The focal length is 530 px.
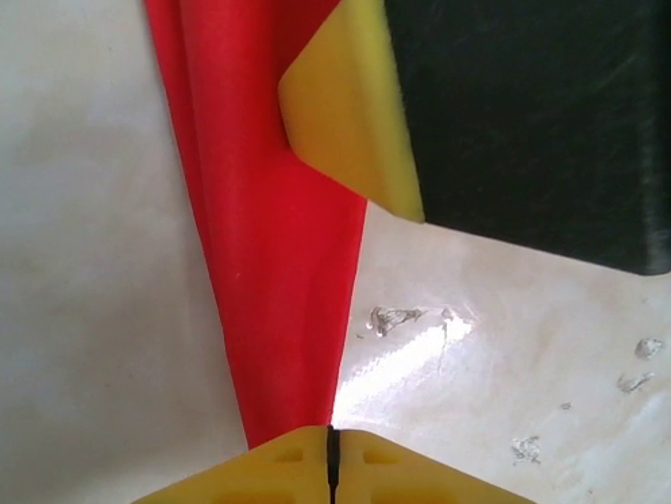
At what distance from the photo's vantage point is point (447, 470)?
0.073m

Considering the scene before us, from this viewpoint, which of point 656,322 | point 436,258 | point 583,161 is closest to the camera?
point 583,161

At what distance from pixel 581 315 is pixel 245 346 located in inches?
3.56

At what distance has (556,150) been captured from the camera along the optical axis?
67 mm

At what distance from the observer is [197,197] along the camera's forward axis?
0.106 m

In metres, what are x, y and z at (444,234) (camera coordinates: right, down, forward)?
(0.026, -0.004, 0.126)

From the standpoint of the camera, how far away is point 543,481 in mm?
142

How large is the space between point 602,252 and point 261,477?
5.4cm

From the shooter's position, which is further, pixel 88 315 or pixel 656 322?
pixel 656 322

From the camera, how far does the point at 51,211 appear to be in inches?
3.88

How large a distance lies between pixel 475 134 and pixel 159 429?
0.084 metres

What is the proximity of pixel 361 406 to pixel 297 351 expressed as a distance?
0.022 m

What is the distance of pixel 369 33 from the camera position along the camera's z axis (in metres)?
0.073

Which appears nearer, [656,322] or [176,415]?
[176,415]

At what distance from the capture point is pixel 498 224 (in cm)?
7.4

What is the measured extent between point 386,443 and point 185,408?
0.156ft

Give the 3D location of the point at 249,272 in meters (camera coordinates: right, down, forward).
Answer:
(-0.017, 0.004, 0.107)

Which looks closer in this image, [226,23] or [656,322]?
[226,23]

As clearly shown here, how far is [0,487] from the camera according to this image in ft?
0.325

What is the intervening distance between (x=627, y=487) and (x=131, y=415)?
0.456 feet

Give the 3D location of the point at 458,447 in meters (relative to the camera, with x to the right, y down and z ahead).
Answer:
(0.031, 0.049, 0.132)

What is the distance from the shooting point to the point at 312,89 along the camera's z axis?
9.1 cm

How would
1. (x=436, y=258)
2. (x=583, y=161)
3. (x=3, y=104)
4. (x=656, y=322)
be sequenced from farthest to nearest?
(x=656, y=322) > (x=436, y=258) > (x=3, y=104) > (x=583, y=161)
